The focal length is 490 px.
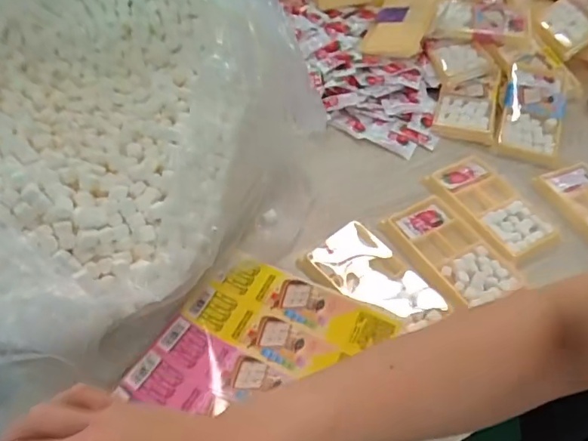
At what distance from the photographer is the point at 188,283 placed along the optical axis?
365 millimetres

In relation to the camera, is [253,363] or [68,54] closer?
[253,363]

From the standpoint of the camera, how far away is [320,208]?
0.518 meters

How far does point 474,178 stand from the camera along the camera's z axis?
546 mm

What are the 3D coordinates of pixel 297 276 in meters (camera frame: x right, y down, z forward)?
(0.003, 0.052, 0.450)

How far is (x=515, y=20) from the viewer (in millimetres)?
681

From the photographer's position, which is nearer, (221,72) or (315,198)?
(221,72)

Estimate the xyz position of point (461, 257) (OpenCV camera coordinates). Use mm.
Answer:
(162, 36, 472)

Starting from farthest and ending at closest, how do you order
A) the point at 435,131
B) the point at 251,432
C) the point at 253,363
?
the point at 435,131 > the point at 253,363 > the point at 251,432

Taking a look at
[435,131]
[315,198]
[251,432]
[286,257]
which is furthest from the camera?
[435,131]

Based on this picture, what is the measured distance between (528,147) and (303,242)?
12.37 inches

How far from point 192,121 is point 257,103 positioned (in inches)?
2.83

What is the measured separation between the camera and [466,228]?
0.498 metres

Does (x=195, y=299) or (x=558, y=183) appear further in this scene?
(x=558, y=183)

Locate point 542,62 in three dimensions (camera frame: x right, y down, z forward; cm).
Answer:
(33.7, -21.5, 66.2)

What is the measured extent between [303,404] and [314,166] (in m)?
0.307

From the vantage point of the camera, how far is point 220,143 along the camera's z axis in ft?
1.360

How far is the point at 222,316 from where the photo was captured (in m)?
0.424

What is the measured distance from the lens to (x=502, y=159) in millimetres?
580

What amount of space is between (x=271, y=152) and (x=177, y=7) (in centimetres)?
17.7

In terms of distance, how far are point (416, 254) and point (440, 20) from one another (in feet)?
1.284

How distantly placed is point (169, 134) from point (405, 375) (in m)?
0.270

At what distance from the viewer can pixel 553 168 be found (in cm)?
57.5
